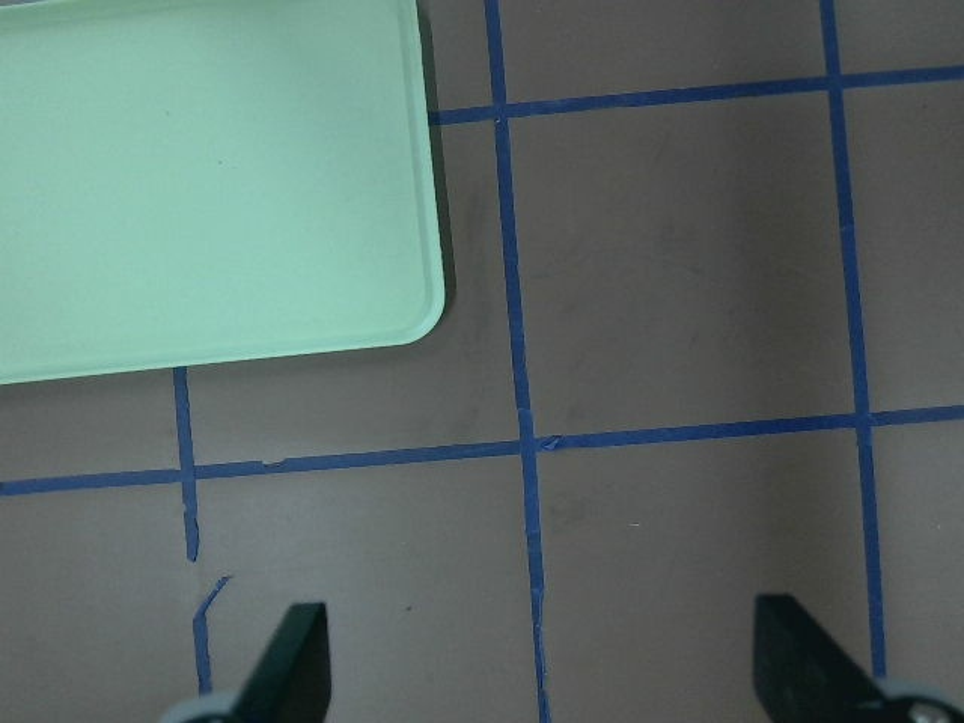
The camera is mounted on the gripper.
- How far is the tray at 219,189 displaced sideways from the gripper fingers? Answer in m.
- Left 0.202 metres
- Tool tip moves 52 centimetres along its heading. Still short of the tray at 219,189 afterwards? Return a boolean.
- False
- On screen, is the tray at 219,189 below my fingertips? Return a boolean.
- False
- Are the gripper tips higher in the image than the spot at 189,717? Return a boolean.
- True
